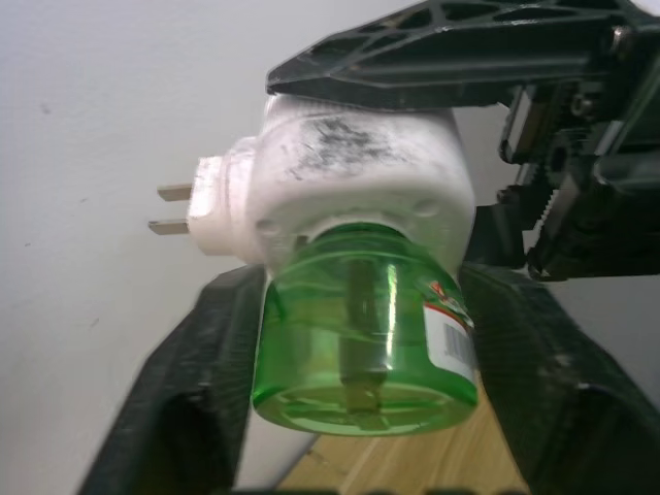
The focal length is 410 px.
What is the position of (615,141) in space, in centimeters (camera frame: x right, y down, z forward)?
(6.3, -2.3, 8.8)

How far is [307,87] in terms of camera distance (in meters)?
0.09

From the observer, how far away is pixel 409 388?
66 millimetres

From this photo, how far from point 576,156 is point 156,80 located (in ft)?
0.87

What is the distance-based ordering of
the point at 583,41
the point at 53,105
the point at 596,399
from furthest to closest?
the point at 53,105 → the point at 583,41 → the point at 596,399

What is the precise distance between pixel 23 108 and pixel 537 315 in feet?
0.83

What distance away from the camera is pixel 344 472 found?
35.4 cm

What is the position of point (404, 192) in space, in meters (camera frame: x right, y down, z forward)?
(0.015, -0.011, 0.081)

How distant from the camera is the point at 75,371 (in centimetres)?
24.7

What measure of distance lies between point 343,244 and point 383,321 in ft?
0.06

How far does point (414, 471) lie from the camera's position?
0.35 meters

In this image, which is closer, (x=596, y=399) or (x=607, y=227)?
(x=596, y=399)

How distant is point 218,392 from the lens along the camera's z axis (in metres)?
0.06

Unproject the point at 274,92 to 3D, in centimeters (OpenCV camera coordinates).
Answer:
(-1.2, -3.3, 8.8)

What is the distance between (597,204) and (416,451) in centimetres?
35.0

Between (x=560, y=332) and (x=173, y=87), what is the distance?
0.959 ft

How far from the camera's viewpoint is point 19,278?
0.22m

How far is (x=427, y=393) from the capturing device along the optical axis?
0.223ft

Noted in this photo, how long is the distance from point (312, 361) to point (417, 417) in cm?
2.6

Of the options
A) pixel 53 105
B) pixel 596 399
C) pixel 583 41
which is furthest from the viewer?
pixel 53 105

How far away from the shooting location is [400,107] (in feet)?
0.28

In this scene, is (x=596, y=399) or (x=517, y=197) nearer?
(x=596, y=399)

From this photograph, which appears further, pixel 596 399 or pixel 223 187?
pixel 223 187
